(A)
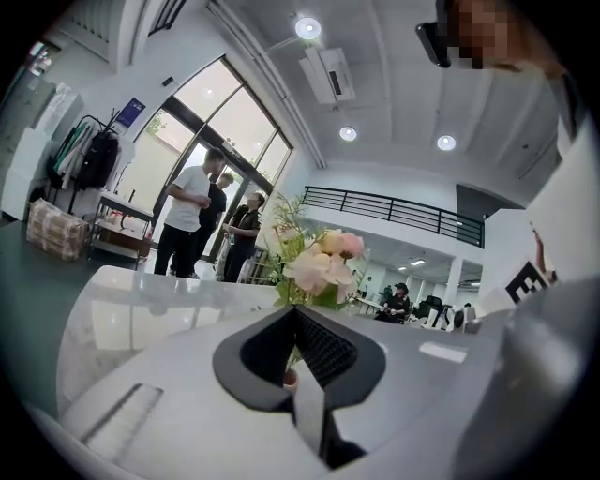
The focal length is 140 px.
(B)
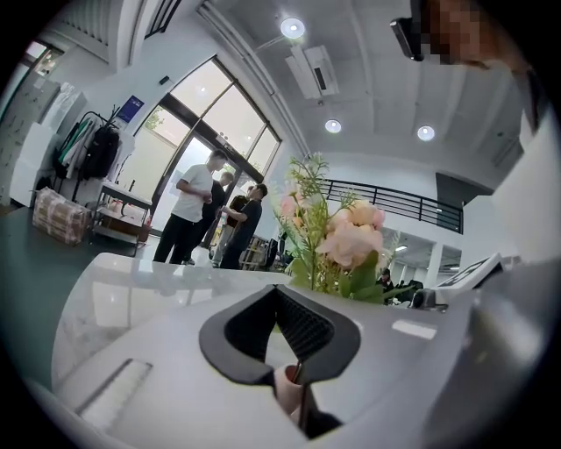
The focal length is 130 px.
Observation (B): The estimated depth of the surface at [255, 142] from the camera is 358 centimetres.
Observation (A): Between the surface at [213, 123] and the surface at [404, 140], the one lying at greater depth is the surface at [404, 140].
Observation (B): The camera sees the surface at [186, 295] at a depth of 31 centimetres.
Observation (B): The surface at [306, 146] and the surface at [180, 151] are 411 centimetres apart.
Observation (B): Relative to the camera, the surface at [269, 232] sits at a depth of 450 centimetres.
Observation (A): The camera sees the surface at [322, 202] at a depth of 464 centimetres.
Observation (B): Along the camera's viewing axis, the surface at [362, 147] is 393 centimetres out.
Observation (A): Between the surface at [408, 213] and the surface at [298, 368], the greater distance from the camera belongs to the surface at [408, 213].
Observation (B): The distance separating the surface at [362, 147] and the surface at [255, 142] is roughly 375 centimetres.
